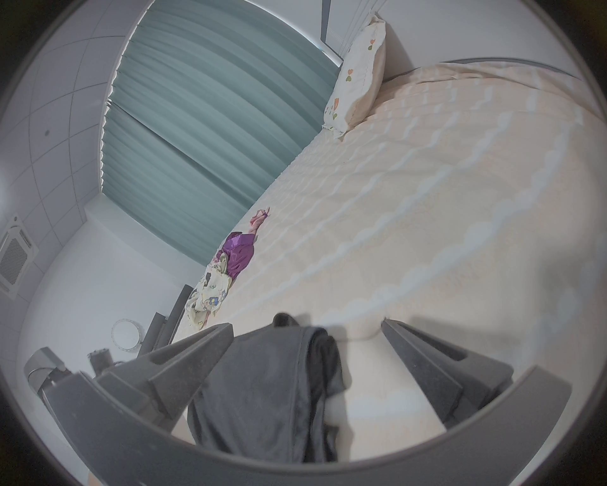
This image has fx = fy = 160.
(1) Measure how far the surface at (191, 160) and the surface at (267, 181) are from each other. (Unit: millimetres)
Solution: Around 904mm, point to point.
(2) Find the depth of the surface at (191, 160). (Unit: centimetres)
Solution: Around 146.0cm.
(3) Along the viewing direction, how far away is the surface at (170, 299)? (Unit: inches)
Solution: 89.4in from the camera.
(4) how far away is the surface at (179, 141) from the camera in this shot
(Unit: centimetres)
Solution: Maybe 129.9cm.
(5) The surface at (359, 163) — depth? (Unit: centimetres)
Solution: The camera is 28.3cm from the surface at (359, 163).
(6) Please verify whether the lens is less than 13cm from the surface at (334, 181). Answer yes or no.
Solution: no
